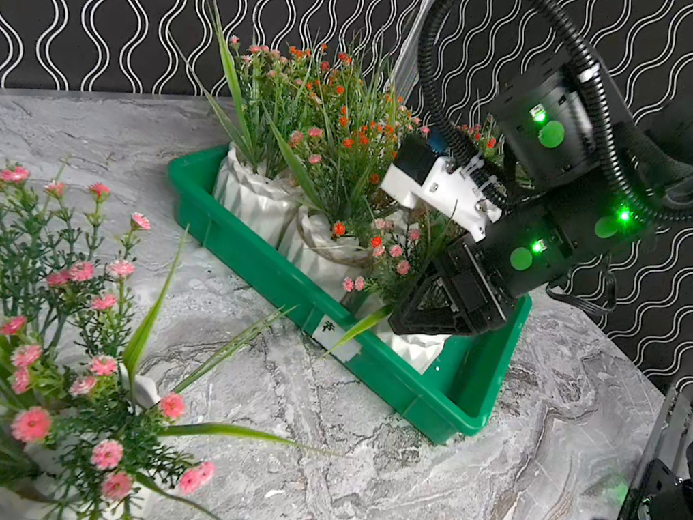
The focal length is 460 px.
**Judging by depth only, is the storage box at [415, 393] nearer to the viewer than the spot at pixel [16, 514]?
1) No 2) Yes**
1)

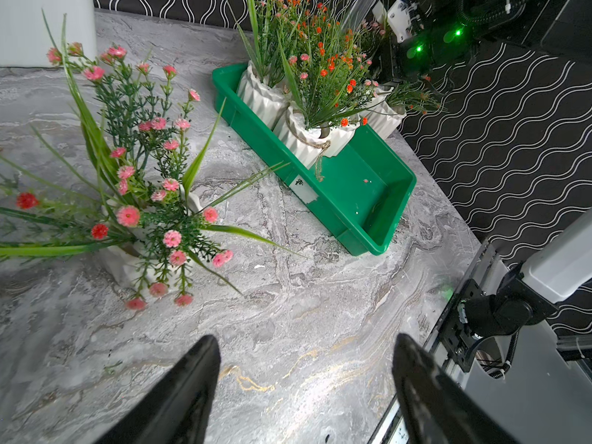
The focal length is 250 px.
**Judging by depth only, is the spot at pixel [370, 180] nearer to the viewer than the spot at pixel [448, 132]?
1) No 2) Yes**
2)

